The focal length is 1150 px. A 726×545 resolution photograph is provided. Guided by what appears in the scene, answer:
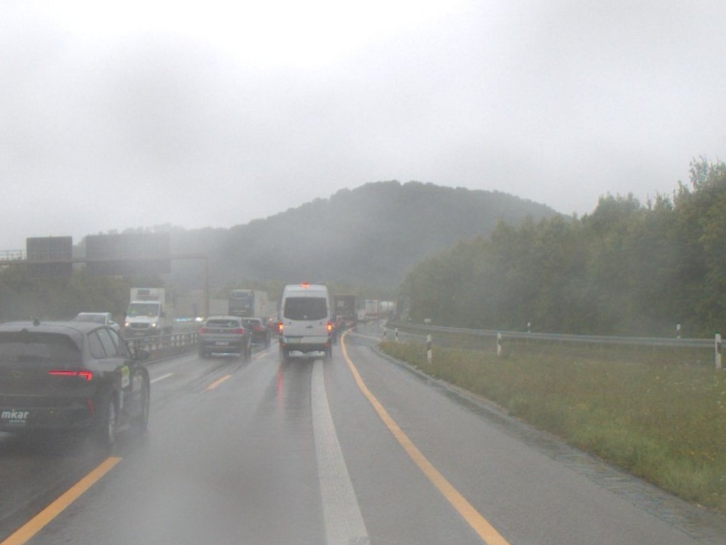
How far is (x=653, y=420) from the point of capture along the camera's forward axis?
1697 centimetres

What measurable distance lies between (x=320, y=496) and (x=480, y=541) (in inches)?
88.5

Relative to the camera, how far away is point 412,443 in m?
14.4

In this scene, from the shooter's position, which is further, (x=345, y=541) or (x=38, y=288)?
(x=38, y=288)

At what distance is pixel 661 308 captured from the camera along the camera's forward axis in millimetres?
56946

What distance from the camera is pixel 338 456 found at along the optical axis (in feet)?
42.3

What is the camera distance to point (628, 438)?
1364 cm

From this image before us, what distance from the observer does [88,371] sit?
40.0 feet

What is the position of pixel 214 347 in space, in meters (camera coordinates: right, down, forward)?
(-5.44, 2.61, 41.99)

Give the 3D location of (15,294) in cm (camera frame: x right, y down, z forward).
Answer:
(-366, 22, 1204)

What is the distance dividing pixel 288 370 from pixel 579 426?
26644mm

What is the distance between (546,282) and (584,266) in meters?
8.07

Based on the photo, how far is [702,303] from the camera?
52.7 m

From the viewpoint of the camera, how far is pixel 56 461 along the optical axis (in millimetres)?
11954

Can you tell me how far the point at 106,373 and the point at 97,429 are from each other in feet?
1.97

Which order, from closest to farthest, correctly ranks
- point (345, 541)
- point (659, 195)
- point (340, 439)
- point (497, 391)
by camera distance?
point (345, 541)
point (340, 439)
point (497, 391)
point (659, 195)

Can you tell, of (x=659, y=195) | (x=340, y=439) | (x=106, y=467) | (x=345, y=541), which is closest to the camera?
(x=345, y=541)

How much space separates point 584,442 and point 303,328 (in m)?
27.6

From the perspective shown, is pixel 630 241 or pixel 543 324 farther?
pixel 543 324

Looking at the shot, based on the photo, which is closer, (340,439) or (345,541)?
(345,541)

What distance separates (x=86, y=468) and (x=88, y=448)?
8.4 inches

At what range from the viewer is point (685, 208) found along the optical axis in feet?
183

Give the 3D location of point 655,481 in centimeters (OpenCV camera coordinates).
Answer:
(287, 196, 1134)
